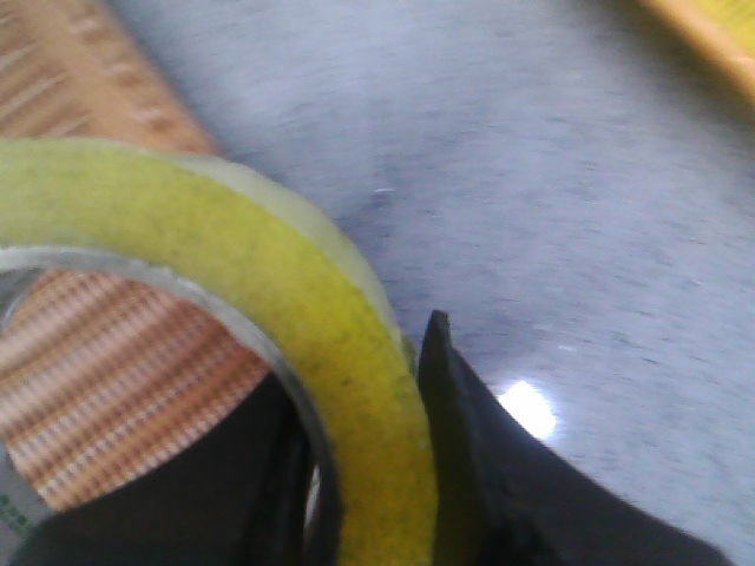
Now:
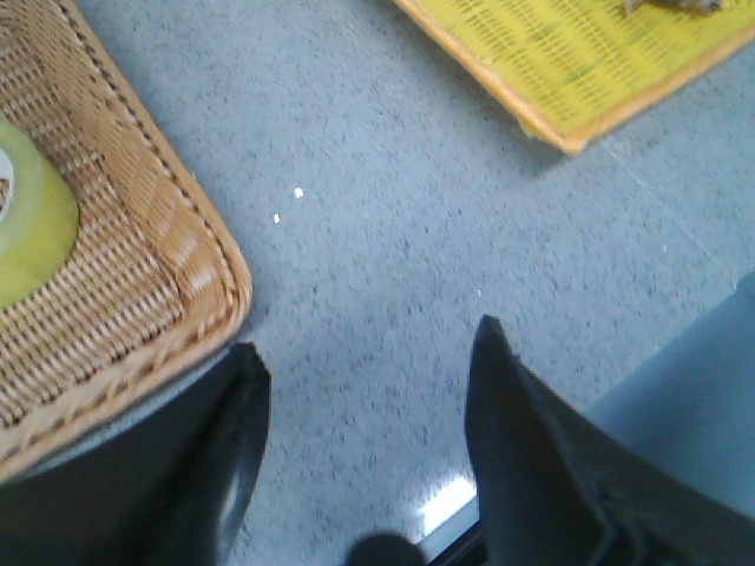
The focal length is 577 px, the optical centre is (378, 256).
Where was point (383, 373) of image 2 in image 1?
hidden
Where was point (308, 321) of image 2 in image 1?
hidden
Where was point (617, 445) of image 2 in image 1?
on the gripper
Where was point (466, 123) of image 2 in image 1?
[687, 145]
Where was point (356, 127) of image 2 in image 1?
[523, 160]
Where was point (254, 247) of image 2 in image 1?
hidden
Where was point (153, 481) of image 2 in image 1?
on the gripper
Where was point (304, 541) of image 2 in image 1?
out of view
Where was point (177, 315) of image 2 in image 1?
hidden
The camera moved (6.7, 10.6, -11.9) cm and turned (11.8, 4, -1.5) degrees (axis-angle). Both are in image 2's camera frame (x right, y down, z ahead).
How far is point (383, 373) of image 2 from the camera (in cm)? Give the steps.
In image 1: hidden, so can't triangulate
Depth by eye ≈ 35.1 cm
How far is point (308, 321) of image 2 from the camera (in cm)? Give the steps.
In image 1: hidden, so can't triangulate
Depth by eye ≈ 36.0 cm
